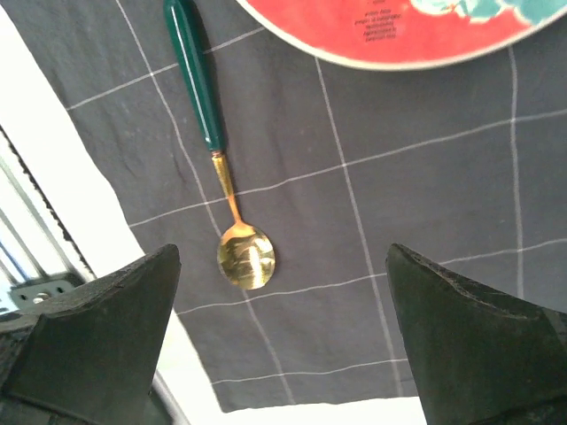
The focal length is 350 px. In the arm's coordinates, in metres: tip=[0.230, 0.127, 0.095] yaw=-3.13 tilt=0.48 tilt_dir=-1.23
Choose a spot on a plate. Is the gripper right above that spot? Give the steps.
Plate: at (370, 34)
Where the gripper would land: (303, 183)
Gap right in the image ~ 0.033 m
Gap up in the image ~ 0.086 m
Image right, in the arm's axes = (cos(yaw), sin(yaw)) = (cos(-3.13), sin(-3.13)) = (-1.000, -0.012)
Image up, in the arm's axes = (-sin(yaw), cos(yaw)) = (0.012, -1.000)
Move = gap right * image right + gap up * image up = 0.033 * (-1.000, -0.012) + 0.086 * (0.012, -1.000) = (-0.032, -0.086) m
Target = tip + move = (0.230, 0.127) + (-0.032, -0.086) = (0.198, 0.041) m
Length of the move = sqrt((-0.032)**2 + (-0.086)**2) = 0.092 m
Lined up (within 0.02 m)? 0.092 >= 0.02, so no
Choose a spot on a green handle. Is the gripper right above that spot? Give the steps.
Green handle: at (180, 17)
Where the gripper would land: (303, 183)
Gap right in the image ~ -0.067 m
Gap up in the image ~ 0.094 m
Image right, in the arm's axes = (cos(yaw), sin(yaw)) = (cos(-3.13), sin(-3.13)) = (-1.000, -0.012)
Image up, in the arm's axes = (-sin(yaw), cos(yaw)) = (0.012, -1.000)
Move = gap right * image right + gap up * image up = -0.067 * (-1.000, -0.012) + 0.094 * (0.012, -1.000) = (0.068, -0.093) m
Target = tip + move = (0.230, 0.127) + (0.068, -0.093) = (0.298, 0.034) m
Length of the move = sqrt(0.068**2 + (-0.093)**2) = 0.115 m
Lined up (within 0.02 m)? 0.115 >= 0.02, so no
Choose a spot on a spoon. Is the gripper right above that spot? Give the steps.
Spoon: at (246, 258)
Where the gripper would land: (303, 183)
Gap right in the image ~ -0.038 m
Gap up in the image ~ -0.059 m
Image right, in the arm's axes = (cos(yaw), sin(yaw)) = (cos(-3.13), sin(-3.13)) = (-1.000, -0.012)
Image up, in the arm's axes = (-sin(yaw), cos(yaw)) = (0.012, -1.000)
Move = gap right * image right + gap up * image up = -0.038 * (-1.000, -0.012) + (-0.059) * (0.012, -1.000) = (0.037, 0.059) m
Target = tip + move = (0.230, 0.127) + (0.037, 0.059) = (0.267, 0.186) m
Length of the move = sqrt(0.037**2 + 0.059**2) = 0.070 m
Lined up (within 0.02 m)? 0.070 >= 0.02, so no
